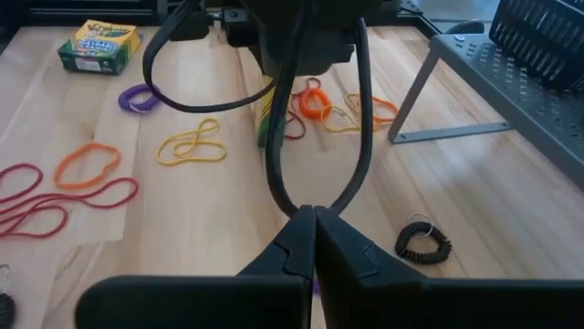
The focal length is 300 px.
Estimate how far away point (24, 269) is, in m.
0.235
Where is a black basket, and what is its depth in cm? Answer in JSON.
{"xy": [536, 32], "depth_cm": 23.2}
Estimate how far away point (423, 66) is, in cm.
30.3
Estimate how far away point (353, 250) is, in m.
0.070
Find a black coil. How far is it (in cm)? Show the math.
Position in the image: (426, 259)
Endpoints: (400, 234), (449, 253)
Apparent size = √((449 − 400)² + (253 − 234)²) = 53 px
Actual size ≈ 4.7 cm
Depth = focal length × actual size / apparent size = 300 × 4.7 / 53 = 26.6 cm
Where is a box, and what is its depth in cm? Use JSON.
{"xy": [98, 50], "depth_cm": 40.8}
